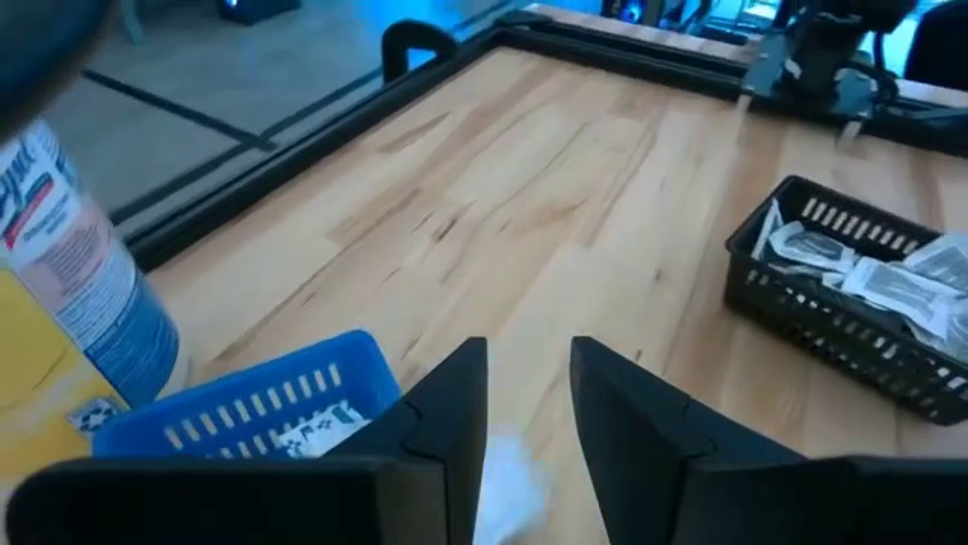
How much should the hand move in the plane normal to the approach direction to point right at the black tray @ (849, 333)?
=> 7.6 in to the right, then 2.7 in down
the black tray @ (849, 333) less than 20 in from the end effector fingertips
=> yep
